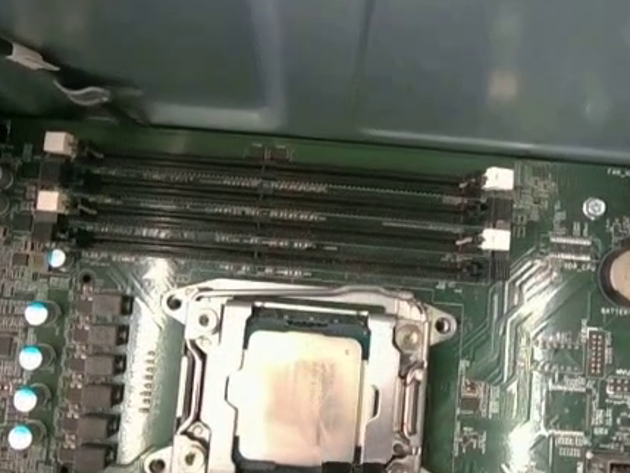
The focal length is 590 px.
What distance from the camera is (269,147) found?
0.211 meters

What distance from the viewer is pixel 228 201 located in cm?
20.6

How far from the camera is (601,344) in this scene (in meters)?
0.202

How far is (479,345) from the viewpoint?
201mm

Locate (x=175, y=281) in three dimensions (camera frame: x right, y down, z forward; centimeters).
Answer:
(-4.9, 1.6, 20.4)

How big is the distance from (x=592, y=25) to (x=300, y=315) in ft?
0.402

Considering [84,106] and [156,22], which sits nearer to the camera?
[156,22]

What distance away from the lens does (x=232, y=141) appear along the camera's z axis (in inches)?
8.31

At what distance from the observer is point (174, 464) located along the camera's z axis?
0.191 meters

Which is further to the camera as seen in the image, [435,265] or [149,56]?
[435,265]

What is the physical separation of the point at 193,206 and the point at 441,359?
0.102m

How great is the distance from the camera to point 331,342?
19.3cm

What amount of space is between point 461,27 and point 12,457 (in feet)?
0.636

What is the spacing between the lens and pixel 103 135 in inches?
8.30

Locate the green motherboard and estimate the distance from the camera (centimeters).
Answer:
(557, 376), 20.0 centimeters

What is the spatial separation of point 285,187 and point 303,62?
58mm

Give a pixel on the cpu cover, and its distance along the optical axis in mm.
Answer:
[417,369], 195 mm

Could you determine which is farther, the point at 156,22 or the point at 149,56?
the point at 149,56

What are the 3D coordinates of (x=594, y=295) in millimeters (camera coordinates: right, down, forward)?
(99, 21, 204)
